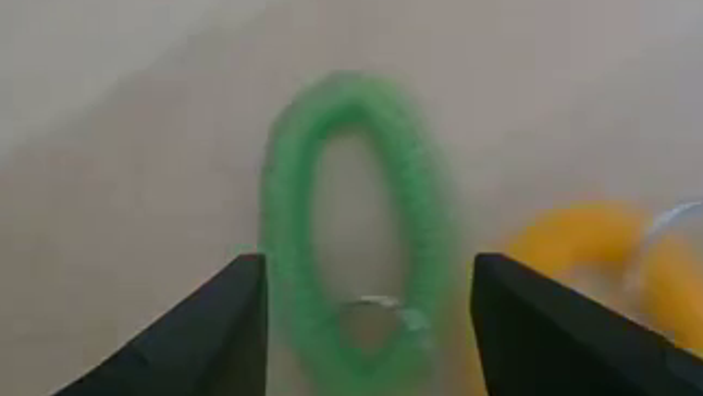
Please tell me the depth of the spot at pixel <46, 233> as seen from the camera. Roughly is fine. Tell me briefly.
16 centimeters.
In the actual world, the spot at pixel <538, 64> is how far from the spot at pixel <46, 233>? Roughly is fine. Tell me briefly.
Roughly 12 centimeters.
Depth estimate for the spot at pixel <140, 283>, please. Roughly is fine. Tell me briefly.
Roughly 16 centimeters from the viewpoint.
